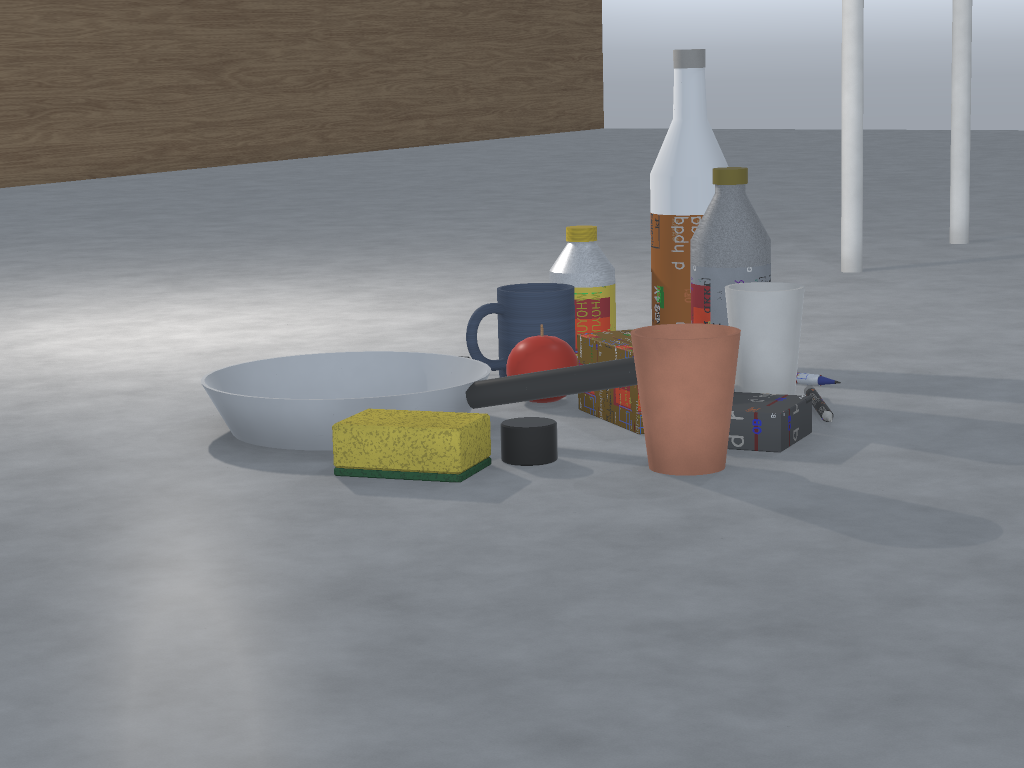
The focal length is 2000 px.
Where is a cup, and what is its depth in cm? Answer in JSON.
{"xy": [686, 394], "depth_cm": 143.1}
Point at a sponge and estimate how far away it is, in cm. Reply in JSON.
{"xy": [412, 445], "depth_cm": 145.0}
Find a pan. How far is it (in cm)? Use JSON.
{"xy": [377, 380], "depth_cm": 176.0}
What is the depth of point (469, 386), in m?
1.600
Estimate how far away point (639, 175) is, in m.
4.536
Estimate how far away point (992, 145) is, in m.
5.324
